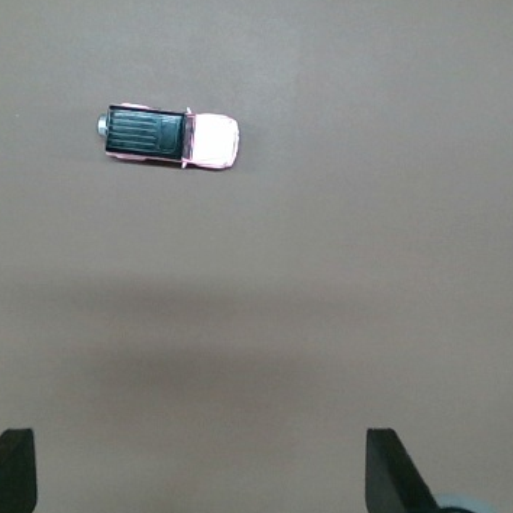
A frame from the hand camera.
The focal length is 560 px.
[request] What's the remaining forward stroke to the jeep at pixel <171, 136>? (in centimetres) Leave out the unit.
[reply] 37.3
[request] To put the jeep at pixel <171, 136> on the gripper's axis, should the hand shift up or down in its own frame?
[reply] up
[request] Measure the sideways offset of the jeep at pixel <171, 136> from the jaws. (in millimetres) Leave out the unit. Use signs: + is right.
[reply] -52
